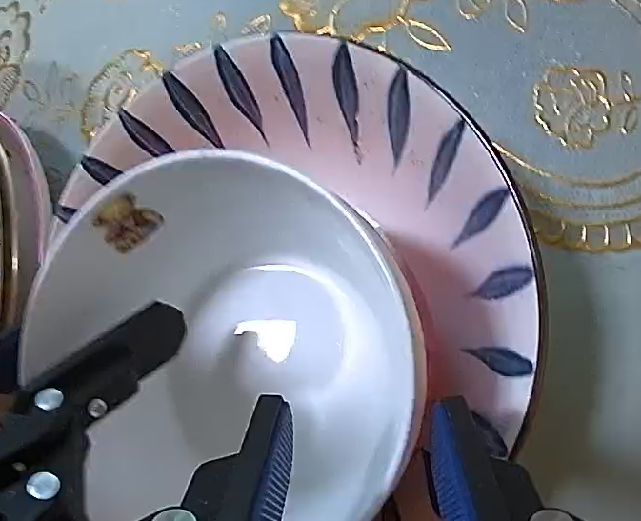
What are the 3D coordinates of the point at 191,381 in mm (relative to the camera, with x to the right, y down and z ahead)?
(-41, 38, 180)

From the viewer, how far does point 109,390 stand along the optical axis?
13.9cm

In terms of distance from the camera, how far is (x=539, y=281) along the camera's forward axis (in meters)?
0.138

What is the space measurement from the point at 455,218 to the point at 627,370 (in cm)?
8.1

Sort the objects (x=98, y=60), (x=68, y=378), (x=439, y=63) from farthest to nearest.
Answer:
(x=98, y=60) → (x=439, y=63) → (x=68, y=378)

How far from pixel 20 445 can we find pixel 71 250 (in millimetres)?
63

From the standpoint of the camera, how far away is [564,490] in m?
0.181

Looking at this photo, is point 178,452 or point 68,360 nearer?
point 68,360

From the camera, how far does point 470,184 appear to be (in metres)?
0.159

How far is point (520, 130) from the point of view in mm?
202

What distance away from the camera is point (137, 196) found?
0.158m

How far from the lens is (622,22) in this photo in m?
0.189

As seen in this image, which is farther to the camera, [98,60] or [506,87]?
[98,60]

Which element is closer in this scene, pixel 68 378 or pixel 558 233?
pixel 68 378

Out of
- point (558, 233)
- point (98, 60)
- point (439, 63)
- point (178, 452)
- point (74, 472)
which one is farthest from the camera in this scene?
point (98, 60)

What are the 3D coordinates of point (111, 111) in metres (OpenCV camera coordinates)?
(-0.108, -0.076, 0.282)

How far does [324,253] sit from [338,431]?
0.052m

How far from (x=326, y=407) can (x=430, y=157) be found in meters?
0.081

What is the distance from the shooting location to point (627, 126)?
0.611 ft

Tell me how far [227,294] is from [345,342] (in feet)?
0.134

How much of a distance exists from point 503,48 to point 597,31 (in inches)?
1.50

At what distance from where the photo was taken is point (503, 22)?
0.683 feet

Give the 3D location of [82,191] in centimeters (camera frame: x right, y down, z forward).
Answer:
(-9.1, -2.6, 20.9)
